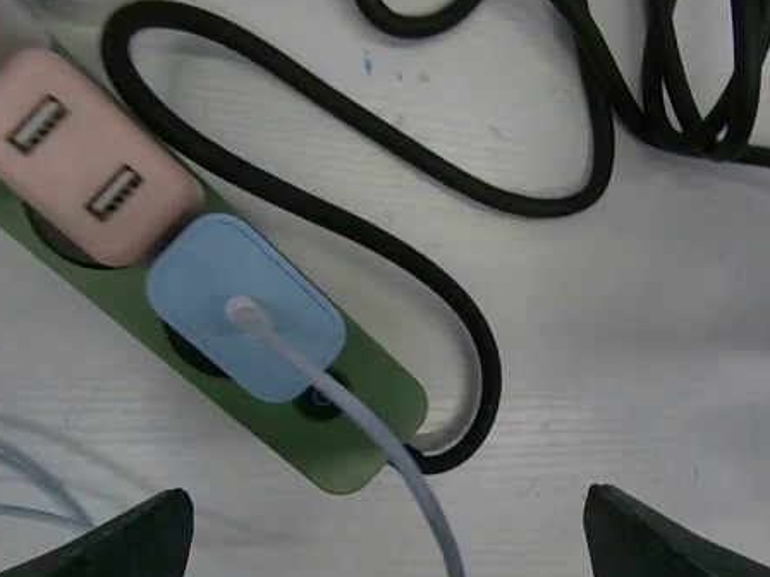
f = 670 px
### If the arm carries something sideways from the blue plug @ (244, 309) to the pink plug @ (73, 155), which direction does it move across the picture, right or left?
left

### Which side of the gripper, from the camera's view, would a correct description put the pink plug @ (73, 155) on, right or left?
left

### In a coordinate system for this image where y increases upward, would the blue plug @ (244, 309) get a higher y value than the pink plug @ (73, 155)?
no

